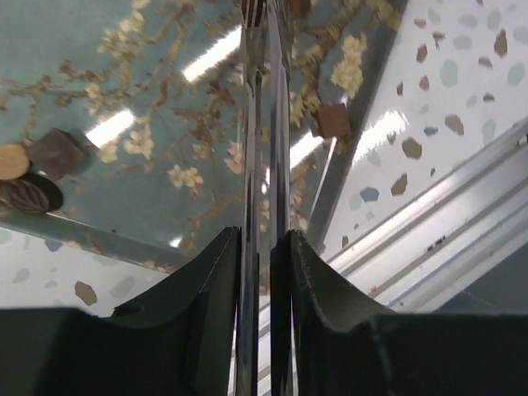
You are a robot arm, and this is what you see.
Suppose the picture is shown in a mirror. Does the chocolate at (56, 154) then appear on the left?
No.
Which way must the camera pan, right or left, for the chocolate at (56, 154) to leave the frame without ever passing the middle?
Right.
